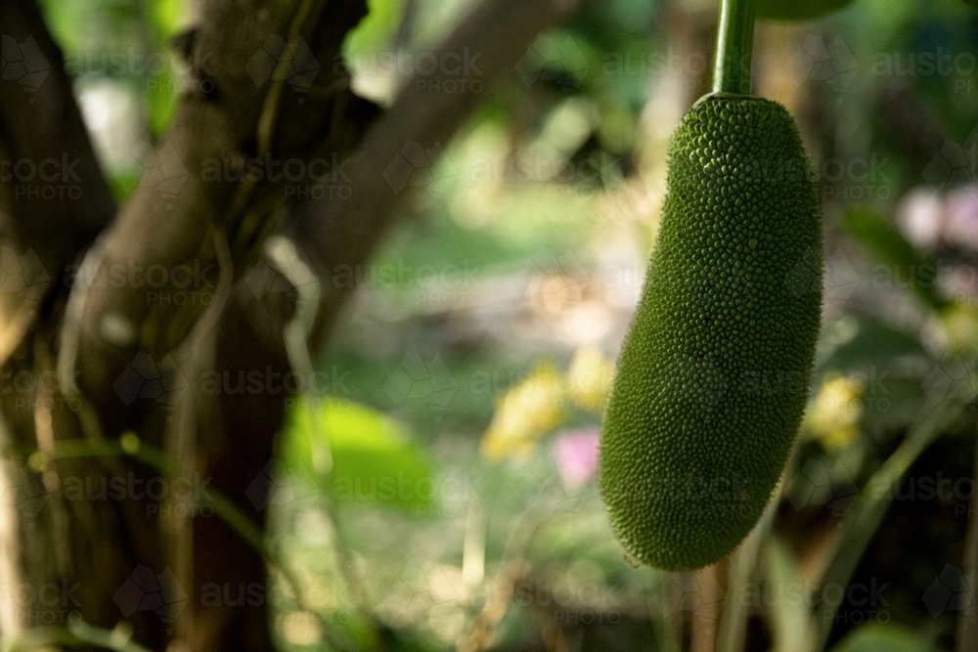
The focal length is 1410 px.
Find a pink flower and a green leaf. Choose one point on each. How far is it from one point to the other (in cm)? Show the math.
Pink flower: pixel (576, 456), depth: about 112.2 cm
Green leaf: pixel (356, 454), depth: about 111.8 cm
Gap in the image plane: about 17.5 cm
Depth gap = 112.2 - 111.8 = 0.4 cm
Distance = sqrt(gap in the image plane^2 + depth gap^2) = sqrt(17.5^2 + 0.4^2) = 17.5 cm
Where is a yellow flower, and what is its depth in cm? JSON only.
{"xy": [524, 415], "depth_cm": 111.0}
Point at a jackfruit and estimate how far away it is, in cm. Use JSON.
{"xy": [717, 340], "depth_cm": 64.5}
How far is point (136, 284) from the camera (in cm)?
79.8
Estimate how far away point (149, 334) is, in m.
0.83
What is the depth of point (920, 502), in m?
1.23
